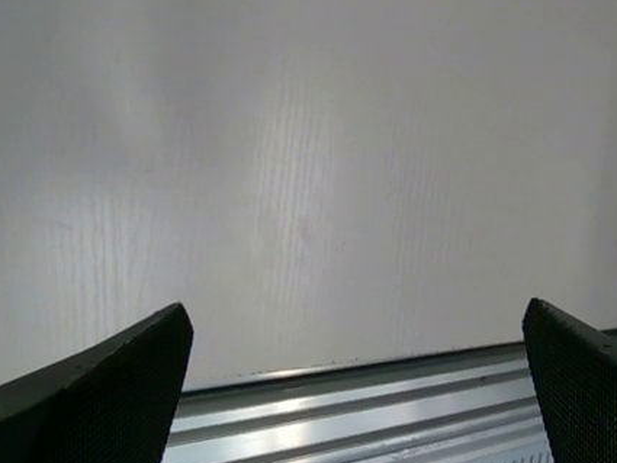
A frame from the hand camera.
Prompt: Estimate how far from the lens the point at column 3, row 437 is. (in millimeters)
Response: around 77 millimeters

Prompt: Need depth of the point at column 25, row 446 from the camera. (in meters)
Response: around 0.081 meters

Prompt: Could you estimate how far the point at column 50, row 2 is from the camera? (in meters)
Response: around 0.276 meters

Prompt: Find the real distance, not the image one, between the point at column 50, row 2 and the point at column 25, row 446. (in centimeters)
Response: around 25.1 centimeters

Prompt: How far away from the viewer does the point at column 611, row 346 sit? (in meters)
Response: around 0.103 meters

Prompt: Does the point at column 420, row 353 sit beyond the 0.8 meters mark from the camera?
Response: no

